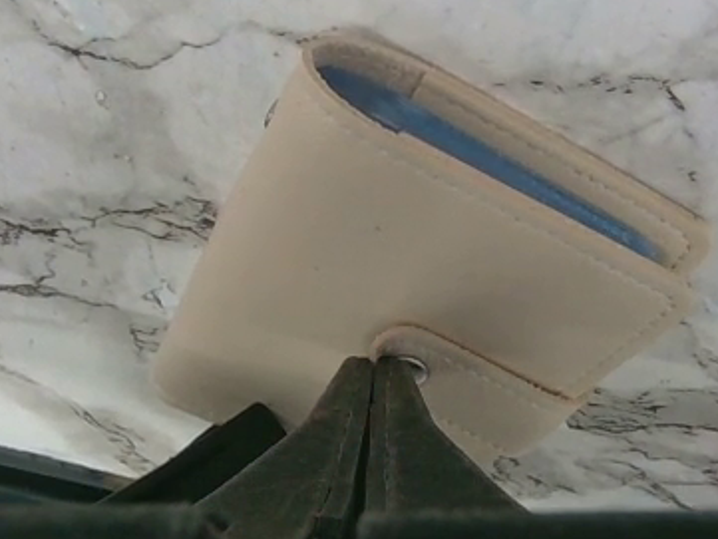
<question>Straight-line distance, the surface at x=331, y=478 to the surface at x=60, y=14?
A. 2.3 cm
B. 9.7 cm
C. 4.7 cm
D. 19.8 cm</question>
<answer>B.</answer>
<question>Give me the depth of the surface at x=496, y=384.
A. 15.1 cm
B. 21.9 cm
C. 10.5 cm
D. 7.3 cm</question>
<answer>A.</answer>
<question>If you measured straight from the surface at x=345, y=16 to the surface at x=543, y=444 with a ruler, what would you get?
A. 39.9 cm
B. 21.2 cm
C. 6.0 cm
D. 11.2 cm</question>
<answer>D.</answer>
<question>What is the true 3D distance from the surface at x=496, y=384 to the surface at x=271, y=158?
A. 6.1 cm
B. 43.4 cm
C. 22.6 cm
D. 11.7 cm</question>
<answer>A.</answer>
<question>Range to the surface at x=271, y=158?
A. 7.5 cm
B. 13.6 cm</question>
<answer>B.</answer>
<question>Of the surface at x=331, y=478 and the surface at x=623, y=6, which lies nearer to the camera?
A. the surface at x=331, y=478
B. the surface at x=623, y=6</question>
<answer>A.</answer>
